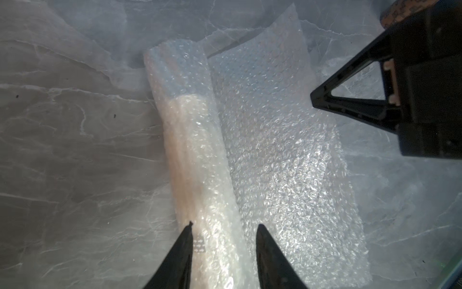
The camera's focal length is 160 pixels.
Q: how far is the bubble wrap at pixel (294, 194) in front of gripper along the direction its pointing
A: 10.6 centimeters.
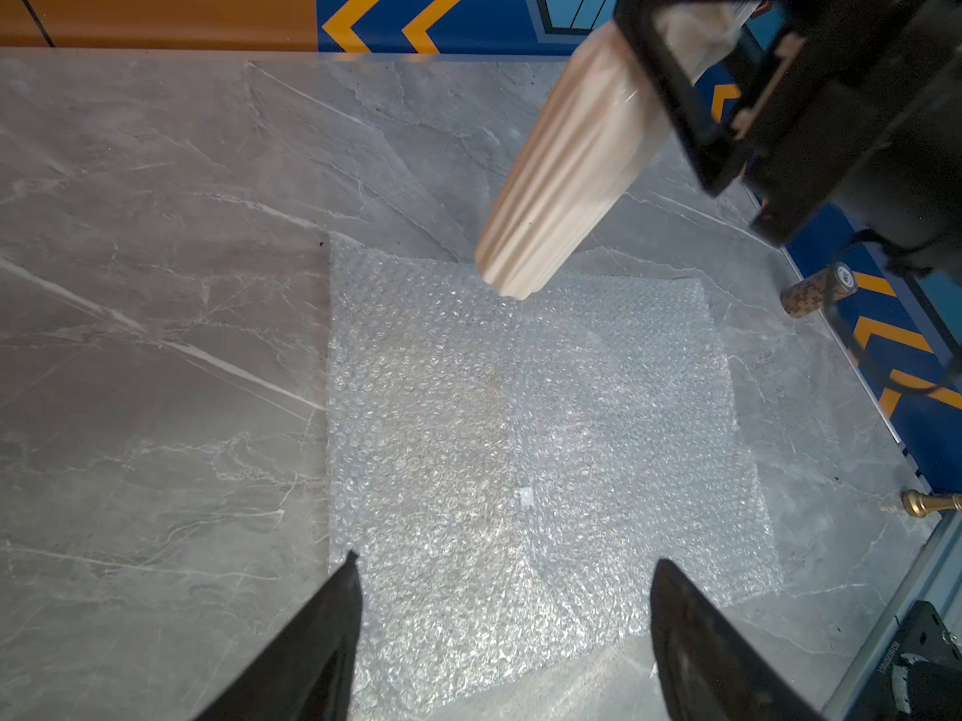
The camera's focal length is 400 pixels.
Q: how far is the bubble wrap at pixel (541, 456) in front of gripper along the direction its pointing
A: 19.9 centimeters.
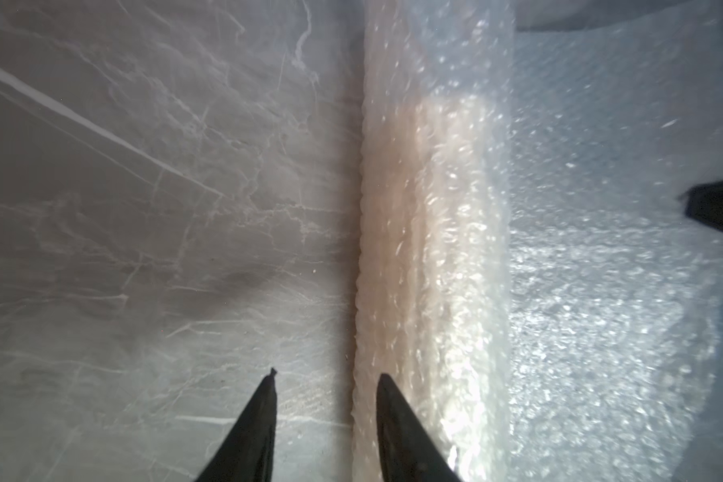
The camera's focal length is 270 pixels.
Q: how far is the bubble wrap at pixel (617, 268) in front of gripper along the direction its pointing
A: 10.0 centimeters.
